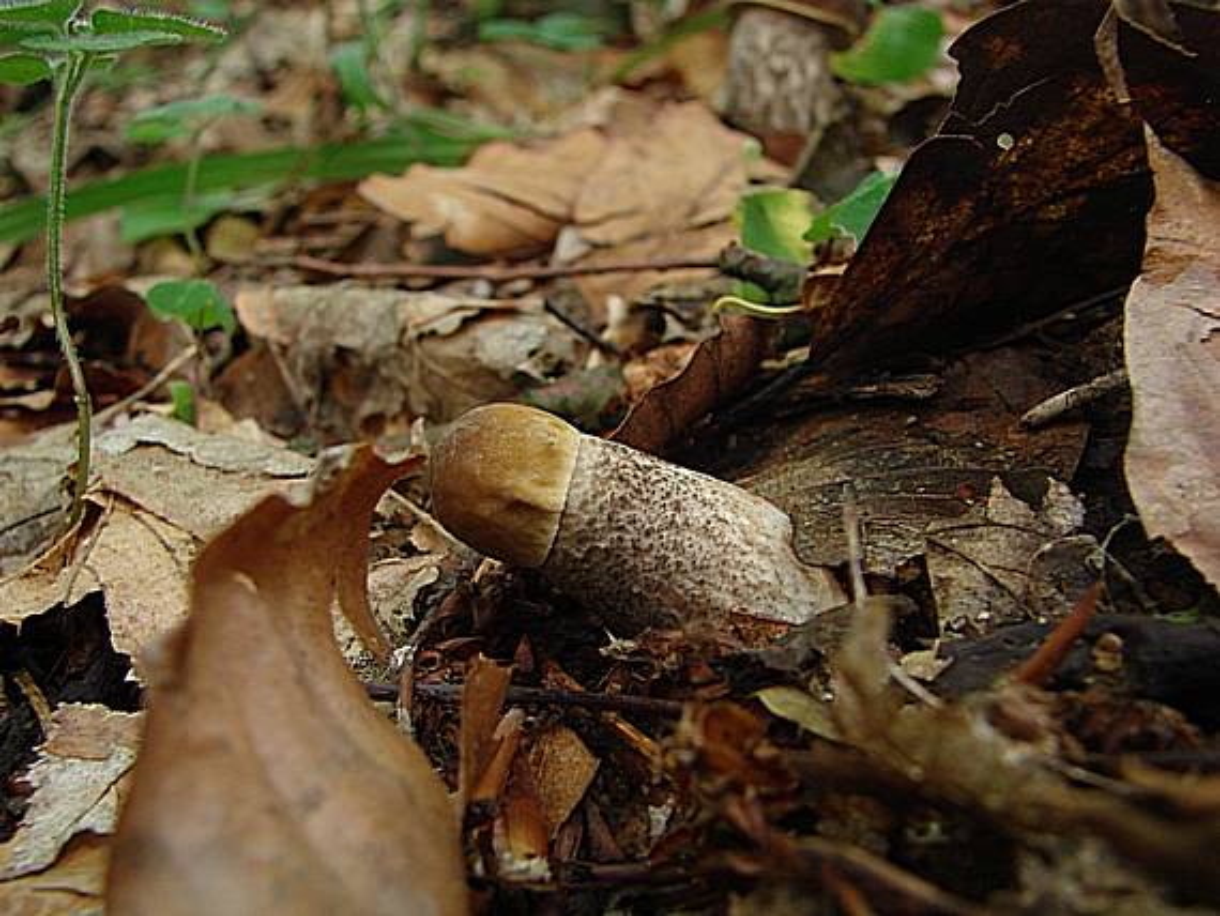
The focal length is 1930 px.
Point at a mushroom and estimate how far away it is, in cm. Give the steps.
Location: (619, 525)
Edges: (435, 456), (842, 602)
Span in pixels = √((842 − 435)² + (602 − 456)²) = 432 px
Physical span ≈ 7.1 cm
Depth = focal length × physical span / span in pixels = 1930 × 7.1 / 432 = 31.7 cm
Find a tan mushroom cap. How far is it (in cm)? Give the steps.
Location: (504, 480)
Edges: (497, 557), (512, 405)
Span in pixels = √((512 − 497)² + (557 − 405)²) = 153 px
Physical span ≈ 2.5 cm
Depth = focal length × physical span / span in pixels = 1930 × 2.5 / 153 = 31.5 cm
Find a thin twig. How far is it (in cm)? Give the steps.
Location: (493, 268)
Edges: (287, 264), (715, 264)
Span in pixels = 715 − 287 = 428 px
Physical span ≈ 10.7 cm
Depth = focal length × physical span / span in pixels = 1930 × 10.7 / 428 = 48.2 cm
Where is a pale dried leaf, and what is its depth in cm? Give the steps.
Location: (493, 193)
Edges: (367, 200), (587, 176)
Span in pixels = √((587 − 367)² + (200 − 176)²) = 221 px
Physical span ≈ 6.3 cm
Depth = focal length × physical span / span in pixels = 1930 × 6.3 / 221 = 55.0 cm
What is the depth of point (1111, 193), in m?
0.341
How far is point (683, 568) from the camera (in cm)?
31.9
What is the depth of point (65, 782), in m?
0.309
